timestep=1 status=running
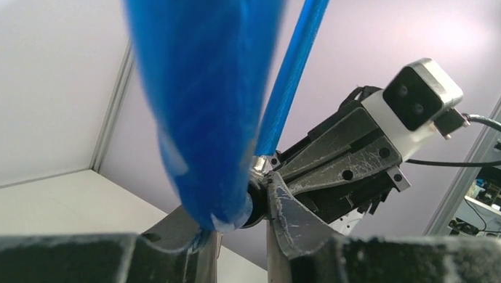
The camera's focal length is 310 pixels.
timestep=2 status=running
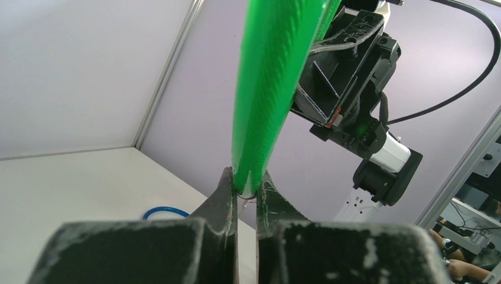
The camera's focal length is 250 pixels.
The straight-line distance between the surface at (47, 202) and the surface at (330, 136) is 24.0 inches.
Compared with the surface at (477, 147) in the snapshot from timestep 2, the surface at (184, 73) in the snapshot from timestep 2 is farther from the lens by 10.3 inches.
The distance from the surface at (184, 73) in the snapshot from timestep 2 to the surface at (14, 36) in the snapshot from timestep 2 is 20.2 inches.
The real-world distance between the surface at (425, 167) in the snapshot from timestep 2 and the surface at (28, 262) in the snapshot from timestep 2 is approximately 38.7 inches.
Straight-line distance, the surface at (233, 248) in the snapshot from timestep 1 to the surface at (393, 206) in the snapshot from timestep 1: 19.1 inches.
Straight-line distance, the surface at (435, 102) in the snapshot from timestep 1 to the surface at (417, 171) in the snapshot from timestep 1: 27.8 inches.
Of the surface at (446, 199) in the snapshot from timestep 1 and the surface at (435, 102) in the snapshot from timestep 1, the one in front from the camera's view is the surface at (435, 102) in the snapshot from timestep 1.
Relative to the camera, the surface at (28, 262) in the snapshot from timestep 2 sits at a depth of 16.6 inches.
